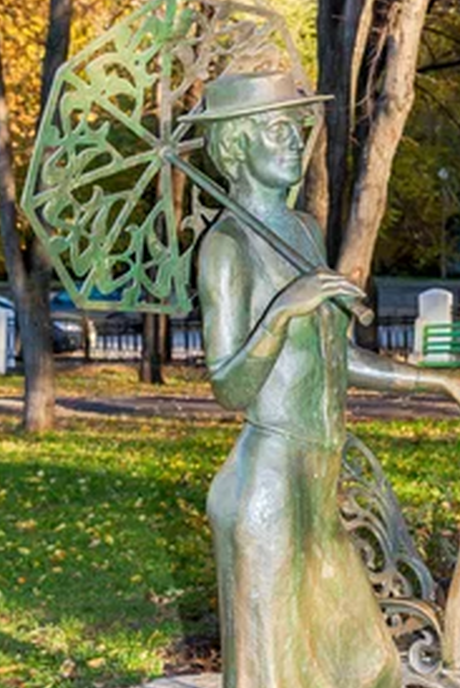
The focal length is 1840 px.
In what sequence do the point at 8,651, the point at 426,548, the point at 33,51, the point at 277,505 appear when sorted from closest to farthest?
the point at 277,505
the point at 8,651
the point at 426,548
the point at 33,51

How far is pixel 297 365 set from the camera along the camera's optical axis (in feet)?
16.1

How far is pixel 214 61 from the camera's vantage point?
5.49 metres

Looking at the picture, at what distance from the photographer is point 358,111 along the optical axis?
21.0 m

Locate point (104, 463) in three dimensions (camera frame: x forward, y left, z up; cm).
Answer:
(1511, 102, -98)

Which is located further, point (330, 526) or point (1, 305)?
point (1, 305)

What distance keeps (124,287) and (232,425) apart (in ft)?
41.8

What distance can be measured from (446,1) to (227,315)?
61.4ft

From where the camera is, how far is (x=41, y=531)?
1181 cm

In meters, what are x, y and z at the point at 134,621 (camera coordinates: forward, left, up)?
(9.19, 0.47, -1.38)

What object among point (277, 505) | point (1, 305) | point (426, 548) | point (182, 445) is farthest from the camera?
point (1, 305)

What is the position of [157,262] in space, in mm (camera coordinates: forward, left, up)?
(5224, 205, 230)

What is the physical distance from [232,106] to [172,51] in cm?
39

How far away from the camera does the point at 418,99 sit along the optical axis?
3500 cm

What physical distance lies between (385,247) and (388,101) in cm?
2865

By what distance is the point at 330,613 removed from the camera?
16.5 feet

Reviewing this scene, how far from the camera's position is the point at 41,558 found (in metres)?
10.9

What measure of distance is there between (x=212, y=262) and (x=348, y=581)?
38.9 inches

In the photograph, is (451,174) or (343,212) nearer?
(343,212)

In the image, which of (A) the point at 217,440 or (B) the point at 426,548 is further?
(A) the point at 217,440

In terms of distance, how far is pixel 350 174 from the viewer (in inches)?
836

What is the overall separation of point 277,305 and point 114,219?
89cm

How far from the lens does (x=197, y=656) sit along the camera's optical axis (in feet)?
28.0
